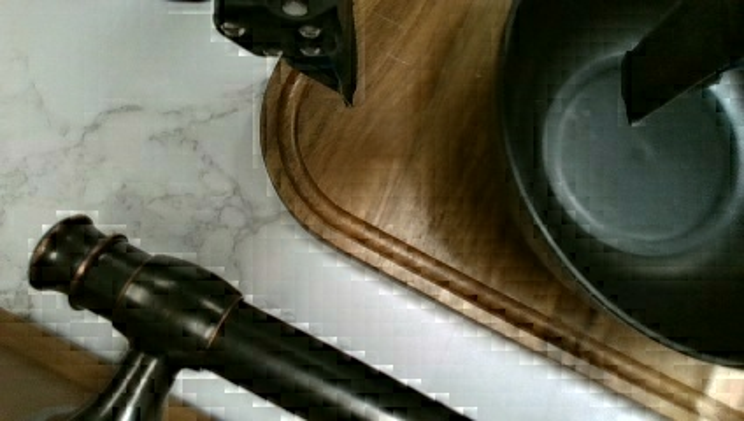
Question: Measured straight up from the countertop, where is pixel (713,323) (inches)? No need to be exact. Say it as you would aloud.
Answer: two inches

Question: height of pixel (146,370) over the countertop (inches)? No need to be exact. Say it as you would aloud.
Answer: three inches

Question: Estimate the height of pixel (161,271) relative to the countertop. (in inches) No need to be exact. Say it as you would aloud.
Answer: three inches

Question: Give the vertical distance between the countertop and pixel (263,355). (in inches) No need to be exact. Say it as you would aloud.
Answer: three inches

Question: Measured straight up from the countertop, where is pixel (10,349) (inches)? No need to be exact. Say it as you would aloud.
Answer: one inch

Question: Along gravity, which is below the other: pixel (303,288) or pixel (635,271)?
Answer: pixel (303,288)

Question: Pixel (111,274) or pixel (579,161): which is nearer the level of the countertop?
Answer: pixel (579,161)

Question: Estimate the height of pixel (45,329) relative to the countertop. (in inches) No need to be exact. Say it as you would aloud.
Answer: zero inches

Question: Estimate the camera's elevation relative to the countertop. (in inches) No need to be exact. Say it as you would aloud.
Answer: nine inches

